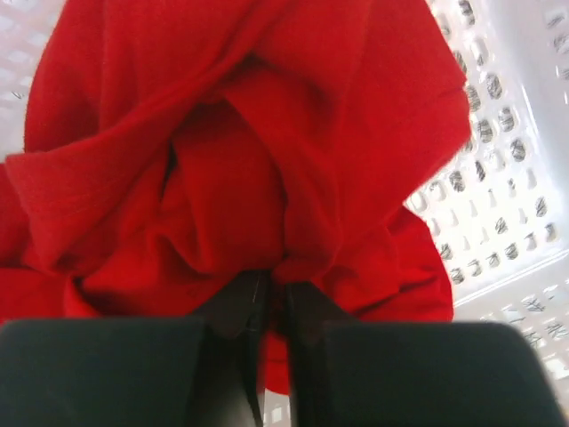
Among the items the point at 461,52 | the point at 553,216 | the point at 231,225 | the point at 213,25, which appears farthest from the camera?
the point at 553,216

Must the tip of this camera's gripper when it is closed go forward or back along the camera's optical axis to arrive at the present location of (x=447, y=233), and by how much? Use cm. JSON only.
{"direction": "forward", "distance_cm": 2.6}

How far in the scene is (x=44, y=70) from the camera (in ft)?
0.335

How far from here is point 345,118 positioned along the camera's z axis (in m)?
0.102

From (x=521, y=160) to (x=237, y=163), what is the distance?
14.1 centimetres

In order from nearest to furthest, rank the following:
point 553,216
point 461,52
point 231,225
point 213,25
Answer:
point 213,25
point 231,225
point 461,52
point 553,216

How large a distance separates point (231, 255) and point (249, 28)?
6.5 centimetres

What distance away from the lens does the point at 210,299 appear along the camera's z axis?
0.091m

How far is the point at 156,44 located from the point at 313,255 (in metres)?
0.072

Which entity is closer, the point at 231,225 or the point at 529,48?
the point at 231,225

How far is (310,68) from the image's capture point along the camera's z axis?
0.296ft

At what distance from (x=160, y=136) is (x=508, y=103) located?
150mm

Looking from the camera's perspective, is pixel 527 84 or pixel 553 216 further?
pixel 553 216

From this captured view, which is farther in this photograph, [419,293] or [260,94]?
[419,293]

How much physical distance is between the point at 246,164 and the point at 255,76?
0.024 m

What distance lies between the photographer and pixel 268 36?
87 mm

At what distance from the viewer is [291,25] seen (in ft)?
0.283

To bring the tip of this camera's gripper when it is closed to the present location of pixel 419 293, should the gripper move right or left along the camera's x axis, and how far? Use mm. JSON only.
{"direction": "right", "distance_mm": 62}

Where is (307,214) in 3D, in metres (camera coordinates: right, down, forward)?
(0.009, -0.001, 0.100)

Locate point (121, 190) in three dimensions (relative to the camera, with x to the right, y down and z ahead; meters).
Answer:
(-0.047, -0.008, 0.104)

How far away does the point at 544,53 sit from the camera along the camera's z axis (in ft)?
0.482

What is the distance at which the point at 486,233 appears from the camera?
0.176 m

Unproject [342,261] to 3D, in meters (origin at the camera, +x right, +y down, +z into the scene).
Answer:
(0.024, 0.016, 0.127)

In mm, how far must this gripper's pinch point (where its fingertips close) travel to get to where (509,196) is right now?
120

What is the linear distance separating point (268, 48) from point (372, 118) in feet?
0.124

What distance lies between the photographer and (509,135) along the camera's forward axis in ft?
0.522

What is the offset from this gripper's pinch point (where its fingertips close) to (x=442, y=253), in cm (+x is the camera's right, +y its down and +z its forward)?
(8.6, 0.1, 3.0)
